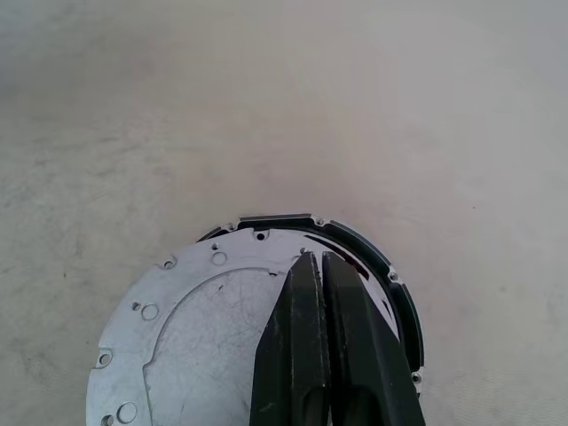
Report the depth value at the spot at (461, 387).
0.123 m
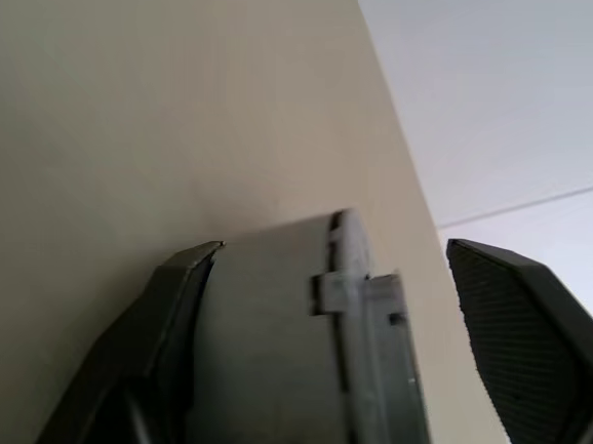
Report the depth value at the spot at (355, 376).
0.069 m
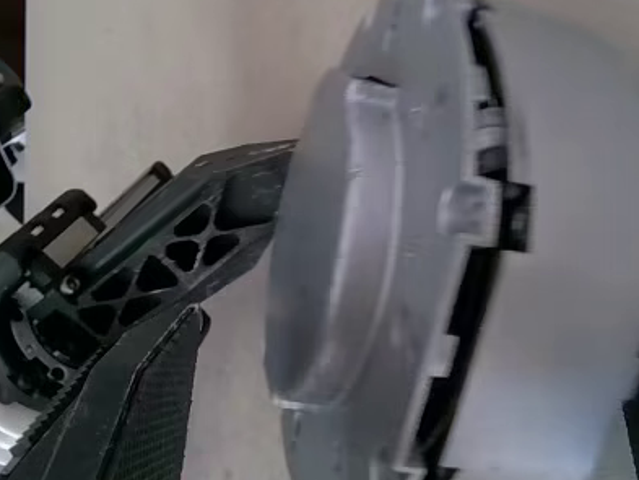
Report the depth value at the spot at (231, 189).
0.143 m
